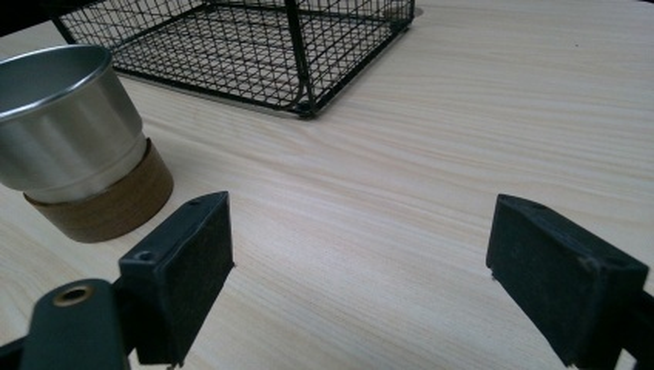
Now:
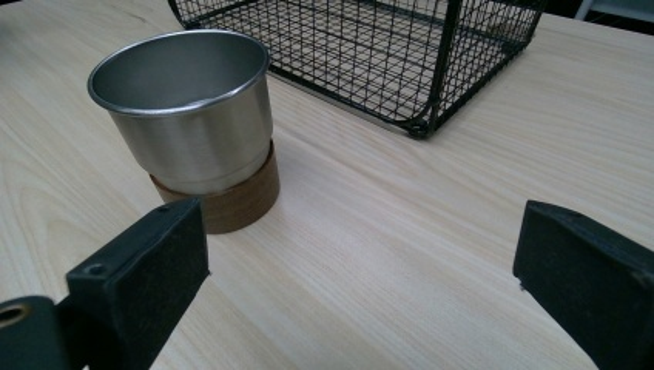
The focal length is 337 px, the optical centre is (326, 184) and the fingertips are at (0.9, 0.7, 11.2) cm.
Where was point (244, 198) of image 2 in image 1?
[124, 197]
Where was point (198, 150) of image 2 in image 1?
[56, 151]
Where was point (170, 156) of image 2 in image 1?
[28, 163]
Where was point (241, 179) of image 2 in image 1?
[118, 177]
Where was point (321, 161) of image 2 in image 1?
[216, 156]
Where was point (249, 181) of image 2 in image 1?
[126, 178]
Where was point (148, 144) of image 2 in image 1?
[5, 157]
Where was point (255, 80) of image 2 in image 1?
[96, 75]
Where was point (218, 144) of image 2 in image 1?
[76, 141]
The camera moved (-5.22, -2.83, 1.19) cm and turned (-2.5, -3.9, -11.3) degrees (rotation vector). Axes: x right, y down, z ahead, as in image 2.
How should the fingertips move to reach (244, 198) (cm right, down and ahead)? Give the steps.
Same point in image 1: (124, 197)
Lens distortion: small
Corrected for the turn = (124, 197) rotated by (2.5, 3.9, 11.3) degrees = (156, 146)
Parallax in x = 156 − 244 = -88 px
Pixels from centre = 156 − 326 = -170 px
Depth = (focal length × move right − pixels from centre × move ahead) ÷ parallax = (337 × (-5.22) − (-170) × 1.19) ÷ (-88) = (-1759.14 − (-202.3)) ÷ (-88) = -1556.84 ÷ (-88) = 17.7 cm
Right of the camera = (x − centre x) × depth ÷ focal length = (244 − 326) × 17.7 ÷ 337 = -4.3 cm
Down from the camera = (y − centre y) × depth ÷ focal length = (198 − 184) × 17.7 ÷ 337 = 0.7 cm
From the fingertips = (right, down, depth) − fingertips = (-4.3, 0.7, 17.7) − (0.9, 0.7, 11.2) = (-5.2, 0.0, 6.5) cm
Would the fingertips close on that exact spot? no
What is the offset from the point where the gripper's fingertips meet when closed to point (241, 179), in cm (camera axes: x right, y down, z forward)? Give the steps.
Same point in image 1: (118, 177)
Lens distortion: small
Corrected for the turn = (118, 177) rotated by (2.5, 3.9, 11.3) degrees = (154, 126)
Parallax in x = 154 − 241 = -87 px
Pixels from centre = 154 − 326 = -172 px
Depth = (focal length × move right − pixels from centre × move ahead) ÷ parallax = (337 × (-5.22) − (-172) × 1.19) ÷ (-87) = (-1759.14 − (-204.68)) ÷ (-87) = -1554.46 ÷ (-87) = 17.9 cm
Right of the camera = (x − centre x) × depth ÷ focal length = (241 − 326) × 17.9 ÷ 337 = -4.5 cm
Down from the camera = (y − centre y) × depth ÷ focal length = (179 − 184) × 17.9 ÷ 337 = -0.3 cm
From the fingertips = (right, down, depth) − fingertips = (-4.5, -0.3, 17.9) − (0.9, 0.7, 11.2) = (-5.4, -1.0, 6.7) cm
Would the fingertips close on that exact spot? no
